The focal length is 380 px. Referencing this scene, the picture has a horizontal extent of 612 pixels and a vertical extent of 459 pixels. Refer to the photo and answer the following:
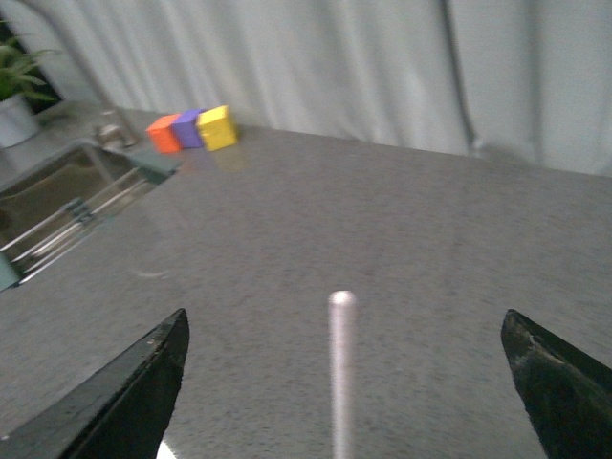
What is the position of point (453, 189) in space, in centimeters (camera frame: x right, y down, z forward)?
(18.1, -5.5, 46.8)

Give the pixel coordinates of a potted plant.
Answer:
[14,96]

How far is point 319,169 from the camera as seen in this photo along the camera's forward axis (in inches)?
23.07

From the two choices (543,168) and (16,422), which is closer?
(16,422)

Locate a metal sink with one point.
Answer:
[57,205]

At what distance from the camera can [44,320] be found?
0.50 m

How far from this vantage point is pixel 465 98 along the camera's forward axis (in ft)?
1.53

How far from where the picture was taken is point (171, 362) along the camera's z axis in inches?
3.42

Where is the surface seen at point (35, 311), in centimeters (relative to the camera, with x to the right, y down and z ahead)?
(-37.5, 10.7, 52.2)

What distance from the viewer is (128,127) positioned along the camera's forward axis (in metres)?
0.94

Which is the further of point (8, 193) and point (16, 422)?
point (8, 193)

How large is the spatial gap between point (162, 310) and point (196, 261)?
0.260 feet

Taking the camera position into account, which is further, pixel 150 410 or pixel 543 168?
pixel 543 168

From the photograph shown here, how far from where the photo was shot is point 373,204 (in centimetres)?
49.2

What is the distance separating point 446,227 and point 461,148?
0.478 ft

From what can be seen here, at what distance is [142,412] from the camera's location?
0.248 feet

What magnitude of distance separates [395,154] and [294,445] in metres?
0.41

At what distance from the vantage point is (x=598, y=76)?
0.36 m

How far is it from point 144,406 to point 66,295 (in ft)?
1.79

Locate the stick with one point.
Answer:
[341, 374]
